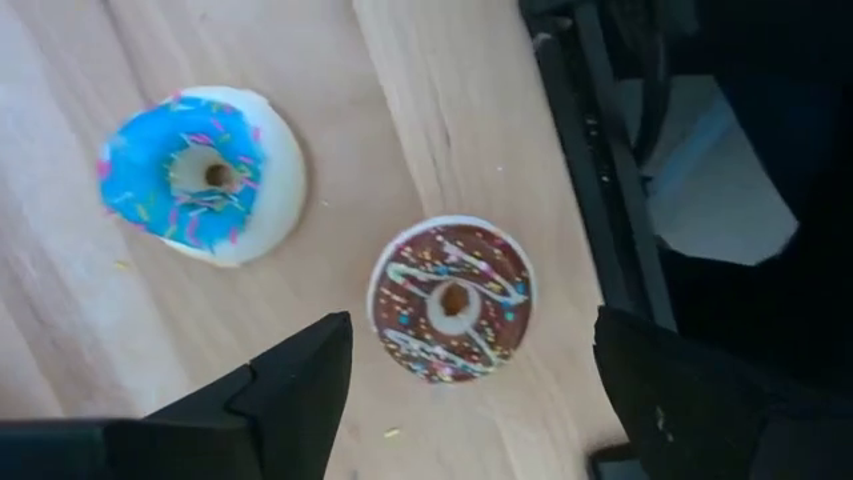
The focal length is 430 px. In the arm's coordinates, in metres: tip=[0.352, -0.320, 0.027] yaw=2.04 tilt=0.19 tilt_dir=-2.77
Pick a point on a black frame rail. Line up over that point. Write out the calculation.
Black frame rail: at (607, 174)
Where the gripper would land: (466, 308)
Error right in the image ≈ 0.044 m
Error up in the image ≈ 0.036 m
Image right, in the arm's axes = (cos(yaw), sin(yaw)) = (cos(2.04), sin(2.04)) = (-0.452, 0.892)
Image up, in the arm's axes = (-sin(yaw), cos(yaw)) = (-0.892, -0.452)
Move = error right × image right + error up × image up = 0.044 × (-0.452, 0.892) + 0.036 × (-0.892, -0.452) = (-0.052, 0.023) m
Goal = tip + move = (0.352, -0.320) + (-0.052, 0.023) = (0.300, -0.297) m
Distance to move = √((-0.052)² + 0.023²) = 0.057 m
Lined up before the move (within 0.02 m)? 0.057 ≥ 0.02, so no
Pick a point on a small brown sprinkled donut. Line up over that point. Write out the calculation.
Small brown sprinkled donut: at (451, 300)
Where the gripper would land: (466, 308)
Error right in the image ≈ -0.004 m
Error up in the image ≈ 0.002 m
Image right, in the arm's axes = (cos(yaw), sin(yaw)) = (cos(2.04), sin(2.04)) = (-0.452, 0.892)
Image up, in the arm's axes = (-sin(yaw), cos(yaw)) = (-0.892, -0.452)
Move = error right × image right + error up × image up = -0.004 × (-0.452, 0.892) + 0.002 × (-0.892, -0.452) = (0.000, -0.004) m
Goal = tip + move = (0.352, -0.320) + (0.000, -0.004) = (0.352, -0.324) m
Distance to move = √(0.000² + (-0.004)²) = 0.004 m
Lined up before the move (within 0.02 m)? 0.004 < 0.02, so yes
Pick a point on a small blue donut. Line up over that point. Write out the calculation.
Small blue donut: at (200, 174)
Where the gripper would land: (466, 308)
Error right in the image ≈ -0.076 m
Error up in the image ≈ 0.036 m
Image right, in the arm's axes = (cos(yaw), sin(yaw)) = (cos(2.04), sin(2.04)) = (-0.452, 0.892)
Image up, in the arm's axes = (-sin(yaw), cos(yaw)) = (-0.892, -0.452)
Move = error right × image right + error up × image up = -0.076 × (-0.452, 0.892) + 0.036 × (-0.892, -0.452) = (0.002, -0.084) m
Goal = tip + move = (0.352, -0.320) + (0.002, -0.084) = (0.354, -0.404) m
Distance to move = √(0.002² + (-0.084)²) = 0.084 m
Lined up before the move (within 0.02 m)? 0.084 ≥ 0.02, so no
